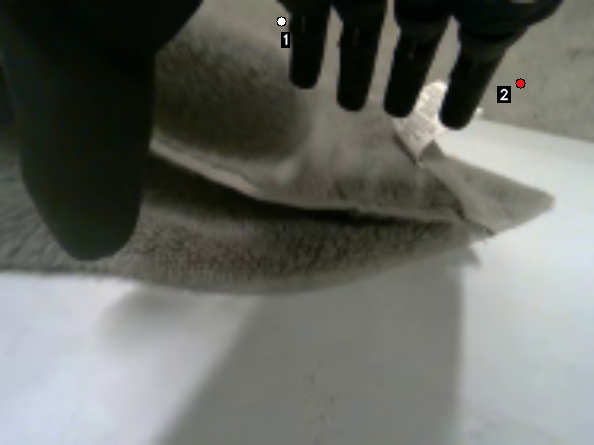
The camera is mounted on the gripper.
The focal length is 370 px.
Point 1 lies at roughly 610 millimetres from the camera.
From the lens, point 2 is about 523 millimetres away.
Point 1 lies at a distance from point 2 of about 384 millimetres.
